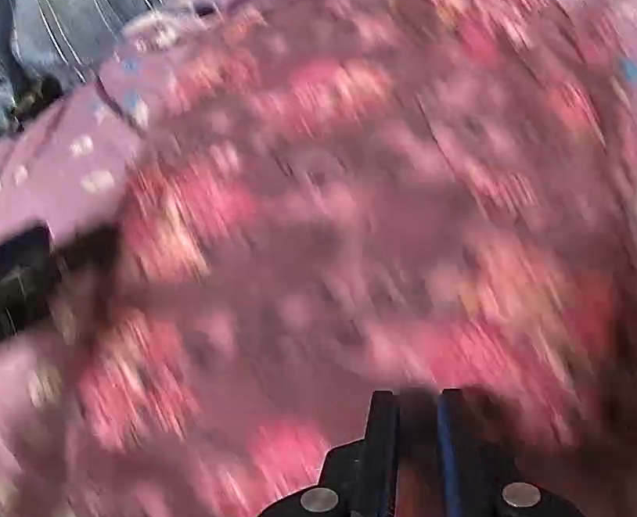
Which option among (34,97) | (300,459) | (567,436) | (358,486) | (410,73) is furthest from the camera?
(34,97)

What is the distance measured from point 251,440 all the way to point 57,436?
0.509ft

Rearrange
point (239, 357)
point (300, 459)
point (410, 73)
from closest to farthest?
point (300, 459), point (239, 357), point (410, 73)

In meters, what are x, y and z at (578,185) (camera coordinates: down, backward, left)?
(-0.026, -0.144, -0.087)

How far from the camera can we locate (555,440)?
0.369 feet

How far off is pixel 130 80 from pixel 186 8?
0.08 meters

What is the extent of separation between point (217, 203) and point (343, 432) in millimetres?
111

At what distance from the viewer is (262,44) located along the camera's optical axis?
25.5 cm

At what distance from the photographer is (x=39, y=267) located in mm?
179

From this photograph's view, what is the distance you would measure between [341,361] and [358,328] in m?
0.01

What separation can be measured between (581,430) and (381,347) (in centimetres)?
6.4

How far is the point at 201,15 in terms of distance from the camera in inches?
14.30

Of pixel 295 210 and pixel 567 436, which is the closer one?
pixel 567 436

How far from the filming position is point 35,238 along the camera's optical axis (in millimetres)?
265

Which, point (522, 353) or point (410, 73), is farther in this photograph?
point (410, 73)

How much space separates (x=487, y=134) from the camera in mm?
168

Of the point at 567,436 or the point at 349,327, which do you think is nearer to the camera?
the point at 567,436

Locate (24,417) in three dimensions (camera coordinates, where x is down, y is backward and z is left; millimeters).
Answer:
(93, -247, 188)

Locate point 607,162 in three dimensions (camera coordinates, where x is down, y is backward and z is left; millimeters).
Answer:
(-39, -157, -108)

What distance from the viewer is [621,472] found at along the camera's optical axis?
109mm

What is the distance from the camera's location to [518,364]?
0.399ft

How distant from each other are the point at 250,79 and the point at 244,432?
0.18 m

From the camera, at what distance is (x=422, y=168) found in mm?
167
